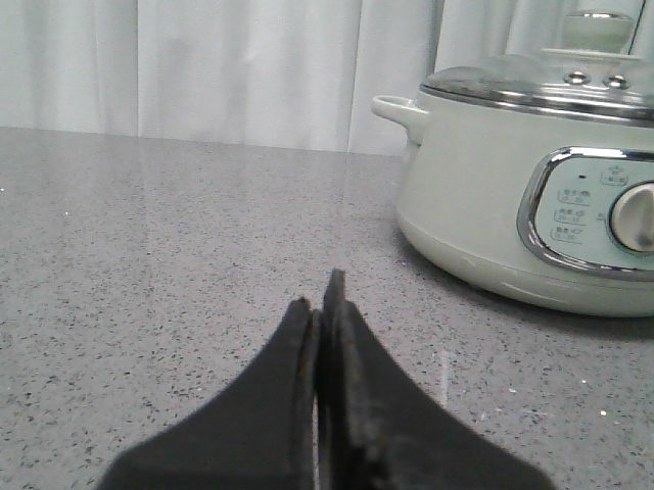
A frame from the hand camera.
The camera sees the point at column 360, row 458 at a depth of 6.4 cm.
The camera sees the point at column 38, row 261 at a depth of 35.3 cm.
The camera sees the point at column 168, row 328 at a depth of 28.6 cm.
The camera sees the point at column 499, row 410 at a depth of 24.0 cm.
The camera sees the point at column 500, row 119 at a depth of 30.2 cm.
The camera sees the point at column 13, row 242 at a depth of 38.0 cm.
